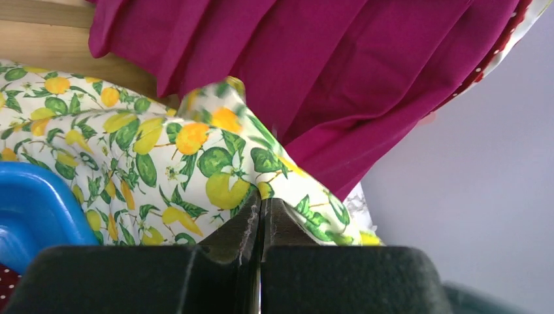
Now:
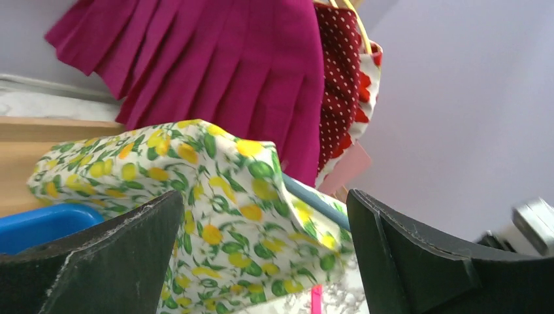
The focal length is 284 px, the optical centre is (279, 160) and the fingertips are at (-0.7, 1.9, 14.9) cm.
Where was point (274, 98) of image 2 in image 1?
[377, 36]
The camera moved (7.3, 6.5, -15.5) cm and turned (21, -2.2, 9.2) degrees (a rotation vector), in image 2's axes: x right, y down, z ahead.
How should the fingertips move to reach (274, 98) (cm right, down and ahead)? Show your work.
Same point in image 1: (377, 36)
Lens distortion: small
Without the rotation = (377, 36) rotated by (-21, 2.2, -9.2) degrees = (368, 133)
Disparity in x = 368 - 274 = 94 px
Pixels from centre = 368 - 279 = 89 px
Depth = (focal length × move right - pixels from centre × move ahead) / disparity = (284 × 7.3 - 89 × (-15.5)) / 94 = (2073.2 - (-1379.5)) / 94 = 3452.7 / 94 = 36.7 cm
Right of the camera = (x - centre x) × depth / focal length = (274 - 279) × 36.7 / 284 = -0.6 cm
Down from the camera = (y - centre y) × depth / focal length = (98 - 160) × 36.7 / 284 = -8.0 cm
Offset = (right, down, depth) - fingertips = (-0.6, -8.0, 36.7) - (-0.7, 1.9, 14.9) = (0.1, -9.9, 21.8) cm
Would closing now pinch that exact spot? no
